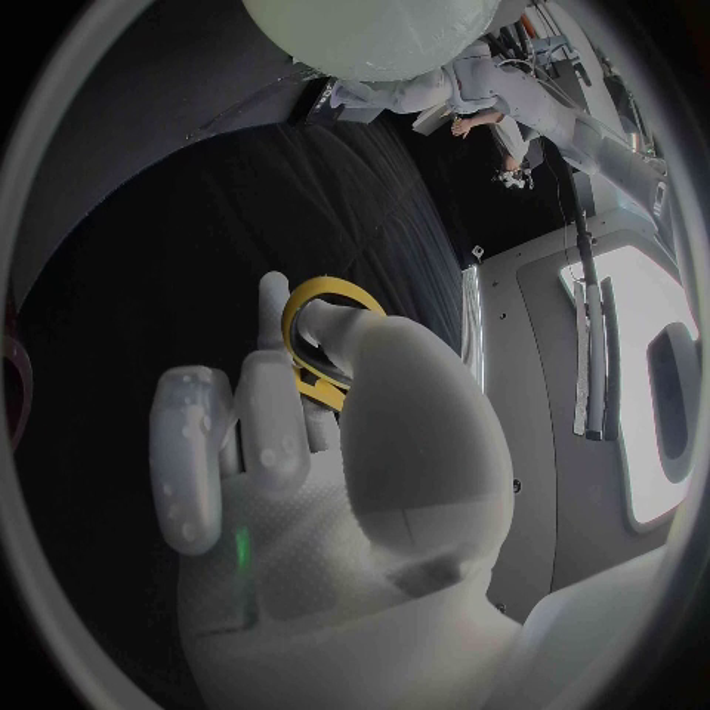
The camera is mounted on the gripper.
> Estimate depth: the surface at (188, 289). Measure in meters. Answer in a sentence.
The distance between the lens and the surface at (188, 289) is 0.355 meters.
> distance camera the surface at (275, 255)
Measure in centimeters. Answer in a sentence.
The distance from the camera to the surface at (275, 255) is 53.1 centimeters.
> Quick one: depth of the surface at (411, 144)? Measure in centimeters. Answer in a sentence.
The camera sees the surface at (411, 144) at a depth of 174.5 centimeters.
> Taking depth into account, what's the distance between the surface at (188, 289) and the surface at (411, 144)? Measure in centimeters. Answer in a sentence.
The vector from the surface at (188, 289) to the surface at (411, 144) has a length of 253.5 centimeters.
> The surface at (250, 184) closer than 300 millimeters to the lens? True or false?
false
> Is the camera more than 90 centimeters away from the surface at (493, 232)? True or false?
true
